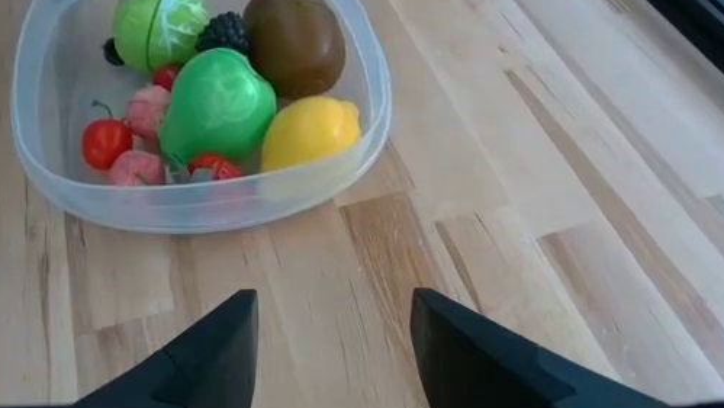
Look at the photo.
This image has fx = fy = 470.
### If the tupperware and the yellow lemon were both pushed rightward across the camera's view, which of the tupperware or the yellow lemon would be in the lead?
the yellow lemon

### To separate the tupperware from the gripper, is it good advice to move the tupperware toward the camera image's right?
no

